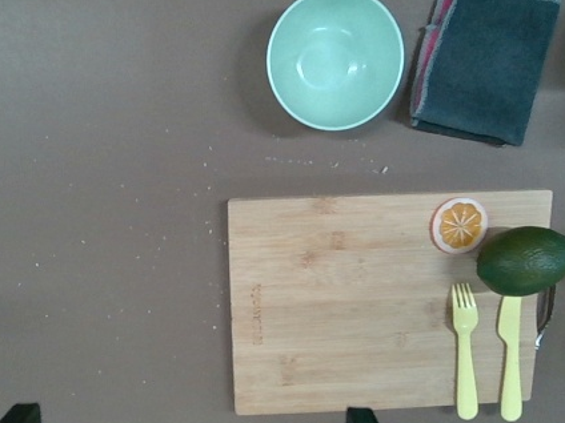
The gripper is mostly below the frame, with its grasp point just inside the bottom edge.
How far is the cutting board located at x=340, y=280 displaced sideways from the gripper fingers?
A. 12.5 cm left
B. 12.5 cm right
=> B
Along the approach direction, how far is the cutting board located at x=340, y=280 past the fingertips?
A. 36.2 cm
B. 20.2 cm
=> A
